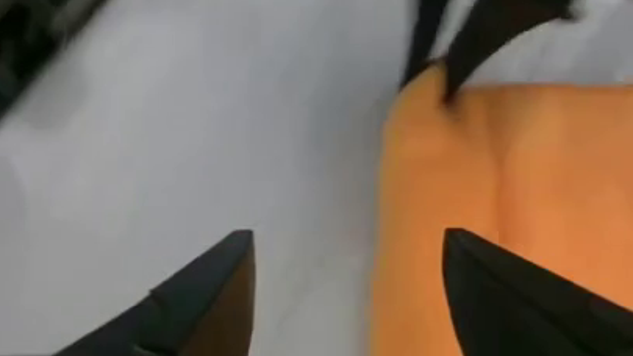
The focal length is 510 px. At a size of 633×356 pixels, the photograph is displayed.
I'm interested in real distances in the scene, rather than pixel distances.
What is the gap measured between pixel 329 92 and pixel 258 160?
0.174 feet

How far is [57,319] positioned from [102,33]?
0.551 feet

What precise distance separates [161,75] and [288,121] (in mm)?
79

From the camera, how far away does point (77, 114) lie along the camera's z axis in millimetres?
266

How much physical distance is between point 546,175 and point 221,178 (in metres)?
0.15

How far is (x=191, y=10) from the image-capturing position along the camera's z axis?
0.986ft

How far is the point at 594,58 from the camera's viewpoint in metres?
0.27

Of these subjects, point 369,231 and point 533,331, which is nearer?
point 533,331

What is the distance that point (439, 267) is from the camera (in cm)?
21.1

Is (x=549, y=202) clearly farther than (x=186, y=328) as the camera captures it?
Yes

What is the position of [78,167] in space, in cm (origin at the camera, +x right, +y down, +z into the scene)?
(-12.0, -0.5, 25.0)

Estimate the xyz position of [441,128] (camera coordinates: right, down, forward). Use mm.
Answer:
(58, -23, 239)

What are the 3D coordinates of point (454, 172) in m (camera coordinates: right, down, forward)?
(0.062, -0.003, 0.232)

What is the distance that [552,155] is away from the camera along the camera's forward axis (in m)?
0.24

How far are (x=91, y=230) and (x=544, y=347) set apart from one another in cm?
21.3

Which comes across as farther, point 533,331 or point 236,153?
point 236,153

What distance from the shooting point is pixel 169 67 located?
0.916 ft

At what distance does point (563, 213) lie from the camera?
0.22m

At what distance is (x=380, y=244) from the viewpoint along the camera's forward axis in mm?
222

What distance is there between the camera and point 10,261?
22.7cm

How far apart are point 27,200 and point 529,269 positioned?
0.774 ft
